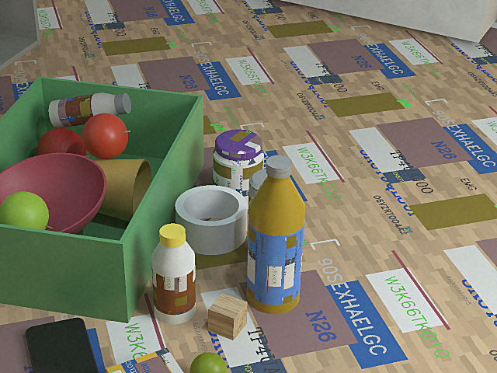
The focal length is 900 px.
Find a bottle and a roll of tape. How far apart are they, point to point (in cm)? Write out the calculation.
Bottle: pixel (275, 240), depth ≈ 104.9 cm
Roll of tape: pixel (215, 207), depth ≈ 127.1 cm
Offset across the image ≈ 8.5 cm
Depth offset = 127.1 - 104.9 = 22.2 cm
Straight-line distance = √(offset across the image² + depth offset²) = √(8.5² + 22.2²) = 23.8 cm
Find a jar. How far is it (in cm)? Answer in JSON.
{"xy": [237, 159], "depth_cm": 124.4}
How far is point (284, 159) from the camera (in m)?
1.033
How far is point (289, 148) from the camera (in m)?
1.447
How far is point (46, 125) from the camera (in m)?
1.417
